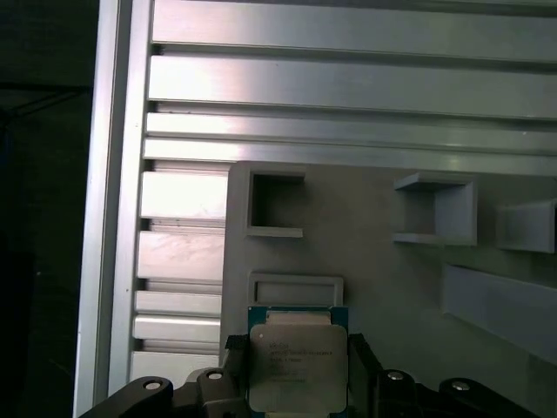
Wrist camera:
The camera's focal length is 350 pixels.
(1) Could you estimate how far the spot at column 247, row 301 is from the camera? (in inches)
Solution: Around 8.5 in.
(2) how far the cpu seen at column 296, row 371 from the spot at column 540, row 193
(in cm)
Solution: Estimated: 20.0 cm.
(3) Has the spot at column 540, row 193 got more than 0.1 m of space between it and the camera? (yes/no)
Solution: Yes
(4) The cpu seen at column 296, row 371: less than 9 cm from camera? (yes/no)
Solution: No
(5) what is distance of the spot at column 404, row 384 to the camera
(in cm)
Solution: I'd say 10.8 cm.
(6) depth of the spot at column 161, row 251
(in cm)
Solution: Roughly 23.0 cm.
